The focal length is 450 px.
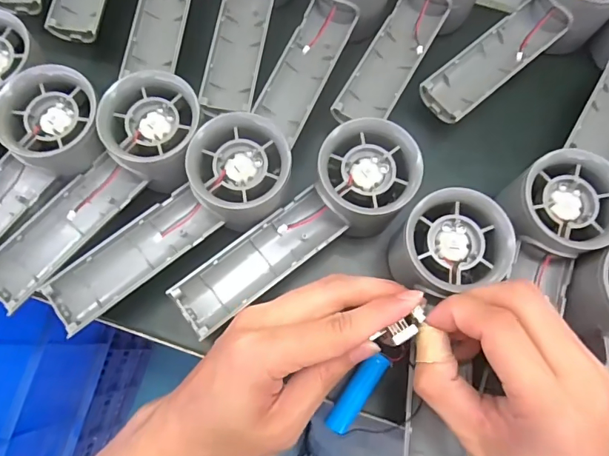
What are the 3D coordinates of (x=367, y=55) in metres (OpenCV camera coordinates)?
(0.041, -0.114, 0.297)

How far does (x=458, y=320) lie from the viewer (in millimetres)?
203

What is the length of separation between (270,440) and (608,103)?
29.7cm

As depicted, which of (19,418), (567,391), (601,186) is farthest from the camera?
(19,418)

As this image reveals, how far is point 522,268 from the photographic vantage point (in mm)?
264

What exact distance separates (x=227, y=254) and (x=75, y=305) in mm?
93

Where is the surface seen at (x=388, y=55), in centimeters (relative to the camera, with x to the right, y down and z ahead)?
(5.7, -11.7, 30.4)

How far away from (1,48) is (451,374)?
31.6 cm

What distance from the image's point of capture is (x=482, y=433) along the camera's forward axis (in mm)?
202

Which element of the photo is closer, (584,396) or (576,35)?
(584,396)

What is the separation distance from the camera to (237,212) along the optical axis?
0.264m

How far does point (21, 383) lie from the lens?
0.500 metres

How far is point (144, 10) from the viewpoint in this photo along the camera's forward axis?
304 millimetres

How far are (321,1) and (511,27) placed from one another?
0.431 feet

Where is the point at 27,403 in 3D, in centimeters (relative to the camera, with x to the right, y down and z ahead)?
(-31.5, 19.9, 50.8)

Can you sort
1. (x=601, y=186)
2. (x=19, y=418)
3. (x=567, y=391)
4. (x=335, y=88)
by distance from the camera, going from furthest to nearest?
(x=19, y=418), (x=335, y=88), (x=601, y=186), (x=567, y=391)

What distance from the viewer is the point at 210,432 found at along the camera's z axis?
0.700 ft

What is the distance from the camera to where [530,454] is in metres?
0.180

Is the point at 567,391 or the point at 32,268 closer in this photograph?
the point at 567,391

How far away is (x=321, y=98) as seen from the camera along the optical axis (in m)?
0.290

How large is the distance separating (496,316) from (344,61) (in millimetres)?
191

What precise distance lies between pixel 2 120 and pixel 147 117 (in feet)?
0.264
